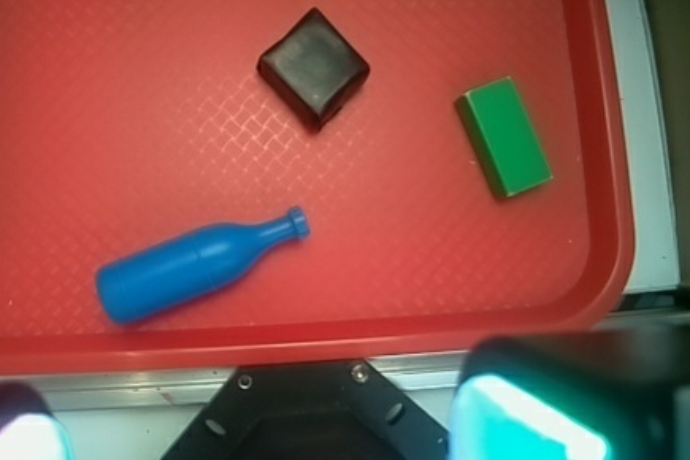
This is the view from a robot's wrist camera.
the blue toy bottle, width
Approx. 3.4 cm
Looking at the picture, what's the actual width of the black box?
Approx. 4.8 cm
The blue toy bottle — real length?
Approx. 11.7 cm
